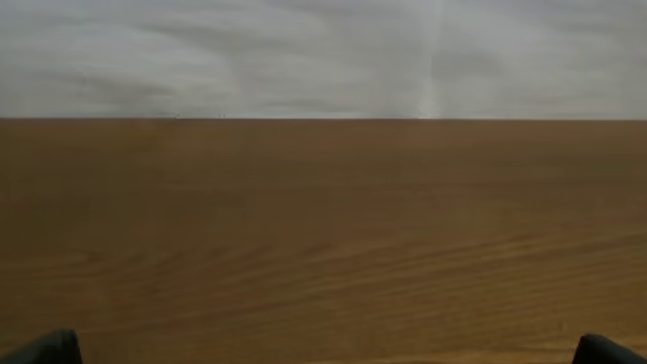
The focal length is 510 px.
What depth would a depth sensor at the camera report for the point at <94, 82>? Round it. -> About 59 centimetres.
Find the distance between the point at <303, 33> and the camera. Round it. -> It's 60 centimetres away.
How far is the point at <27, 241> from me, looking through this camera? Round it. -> Roughly 40 centimetres from the viewpoint.
